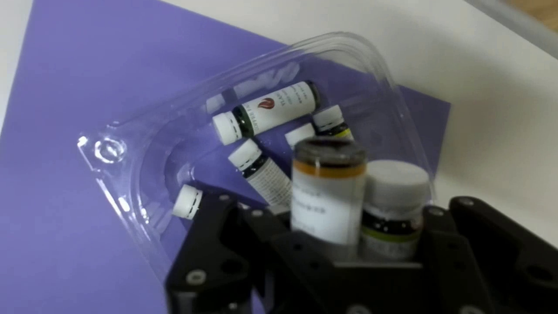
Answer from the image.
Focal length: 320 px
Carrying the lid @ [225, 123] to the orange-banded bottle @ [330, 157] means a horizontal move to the right in the frame.
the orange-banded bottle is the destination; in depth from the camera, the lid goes closer
